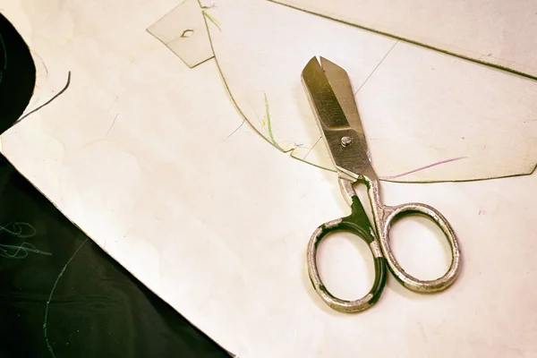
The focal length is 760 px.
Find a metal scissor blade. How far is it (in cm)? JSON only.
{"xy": [336, 117], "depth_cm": 48.5}
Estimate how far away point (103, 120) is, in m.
0.53
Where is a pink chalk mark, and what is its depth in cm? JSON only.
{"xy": [424, 167], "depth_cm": 47.9}
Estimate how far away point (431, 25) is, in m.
0.53
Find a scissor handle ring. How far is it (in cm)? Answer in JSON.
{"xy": [317, 277], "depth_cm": 43.8}
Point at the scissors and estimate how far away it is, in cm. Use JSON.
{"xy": [353, 172], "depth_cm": 46.6}
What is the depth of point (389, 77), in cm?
51.7
